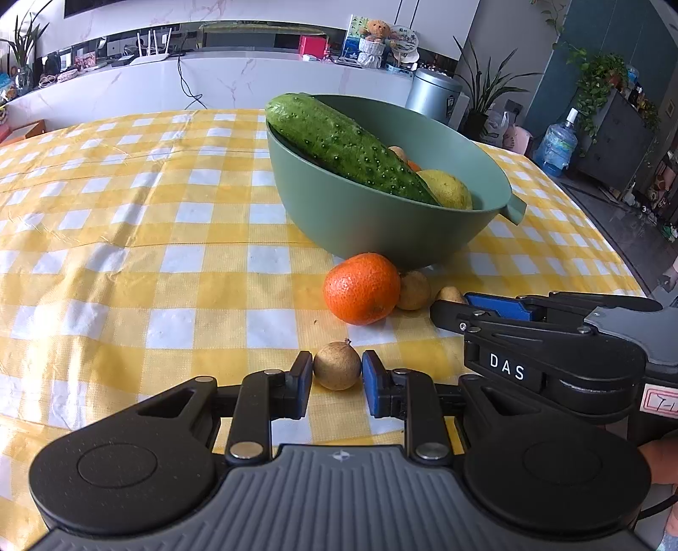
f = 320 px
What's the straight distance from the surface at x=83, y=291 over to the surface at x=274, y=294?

roughly 5.4 inches

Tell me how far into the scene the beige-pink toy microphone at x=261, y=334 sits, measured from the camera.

I can't find the beige-pink toy microphone in this picture.

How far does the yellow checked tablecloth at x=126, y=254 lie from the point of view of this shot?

roughly 7.7 inches

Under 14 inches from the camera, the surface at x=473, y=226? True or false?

true

